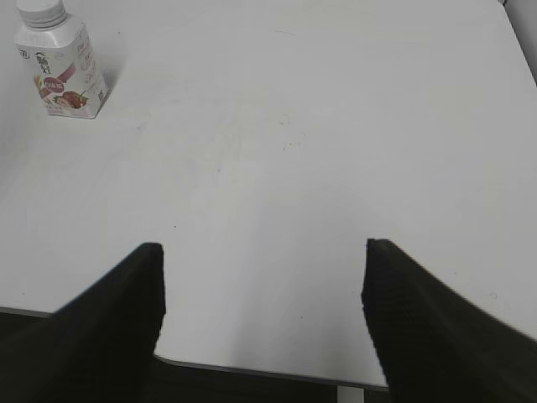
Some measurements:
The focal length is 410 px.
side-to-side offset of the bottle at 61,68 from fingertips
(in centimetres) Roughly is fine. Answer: The left-right offset of the bottle at 61,68 with respect to the end effector is 17 centimetres left.
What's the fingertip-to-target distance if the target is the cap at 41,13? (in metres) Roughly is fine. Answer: From the end effector fingertips to the cap at 41,13 it is 0.32 metres.
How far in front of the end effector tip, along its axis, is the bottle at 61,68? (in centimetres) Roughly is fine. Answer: Looking down the gripper's axis, the fingertips are behind the bottle at 61,68 by 27 centimetres.
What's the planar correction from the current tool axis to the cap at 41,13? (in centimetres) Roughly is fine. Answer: The alignment correction needed for the cap at 41,13 in the end effector's frame is 17 centimetres left and 6 centimetres up.
